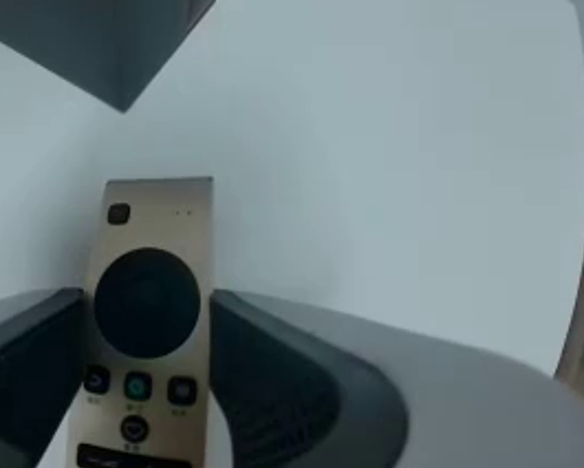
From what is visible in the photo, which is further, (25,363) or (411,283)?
(411,283)

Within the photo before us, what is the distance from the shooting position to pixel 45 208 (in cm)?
10.7

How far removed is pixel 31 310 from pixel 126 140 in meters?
0.079

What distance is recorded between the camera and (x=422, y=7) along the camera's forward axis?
0.206 m

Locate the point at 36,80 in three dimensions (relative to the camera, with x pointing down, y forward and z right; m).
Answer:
(-0.068, 0.112, -0.115)

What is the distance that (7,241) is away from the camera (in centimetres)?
9.9

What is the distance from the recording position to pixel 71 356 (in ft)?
0.293

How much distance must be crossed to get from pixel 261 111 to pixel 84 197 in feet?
0.284

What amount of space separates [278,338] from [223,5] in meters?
0.166

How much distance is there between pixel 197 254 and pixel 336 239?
63 mm

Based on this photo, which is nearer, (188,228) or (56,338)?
(56,338)

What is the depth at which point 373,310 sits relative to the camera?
14.5 centimetres

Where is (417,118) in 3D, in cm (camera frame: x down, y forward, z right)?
(-5.5, 17.6, 6.7)

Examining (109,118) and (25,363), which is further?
(109,118)

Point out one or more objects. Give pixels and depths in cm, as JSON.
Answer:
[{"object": "slim gold remote control", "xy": [139, 391], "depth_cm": 10.5}, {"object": "white table", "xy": [404, 124], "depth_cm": 17.2}]

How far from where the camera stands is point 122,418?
106 millimetres

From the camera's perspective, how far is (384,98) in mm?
172

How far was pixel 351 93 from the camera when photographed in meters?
0.166
